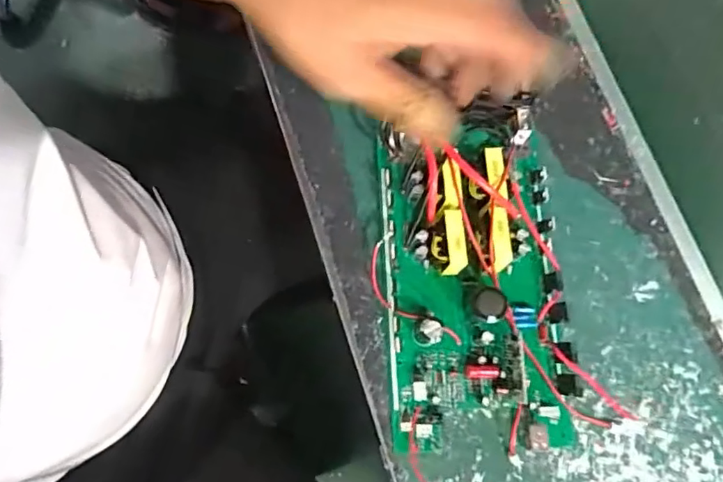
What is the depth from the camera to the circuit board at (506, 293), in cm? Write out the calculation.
Edge pixels: (529, 94), (531, 449)
Real size across the line of sight ~ 25.7 cm
Size in pixels = sqrt((531 - 529)**2 + (449 - 94)**2) = 355 px
Focal length ~ 550 px
Depth = focal length * real size / size in pixels = 550 * 25.7 / 355 = 39.8 cm
